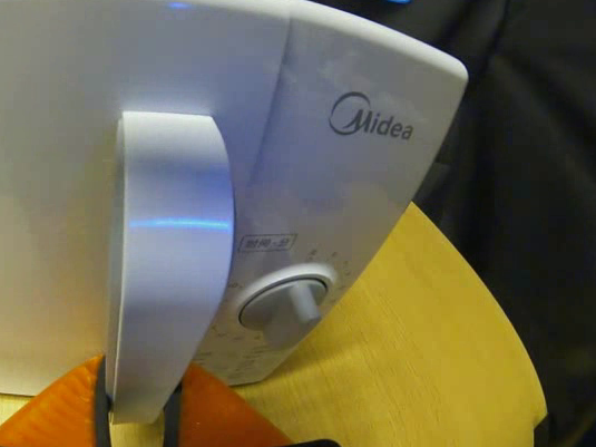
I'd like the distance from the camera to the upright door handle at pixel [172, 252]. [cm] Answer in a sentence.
It's about 6.1 centimeters away.

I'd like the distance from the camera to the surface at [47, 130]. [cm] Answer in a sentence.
It's about 6.0 centimeters away.

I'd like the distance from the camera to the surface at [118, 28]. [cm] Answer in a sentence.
It's about 5.4 centimeters away.

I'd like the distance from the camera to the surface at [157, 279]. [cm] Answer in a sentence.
It's about 6.1 centimeters away.

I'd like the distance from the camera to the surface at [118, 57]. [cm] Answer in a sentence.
It's about 5.8 centimeters away.

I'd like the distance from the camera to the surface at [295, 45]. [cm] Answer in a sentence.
It's about 7.4 centimeters away.

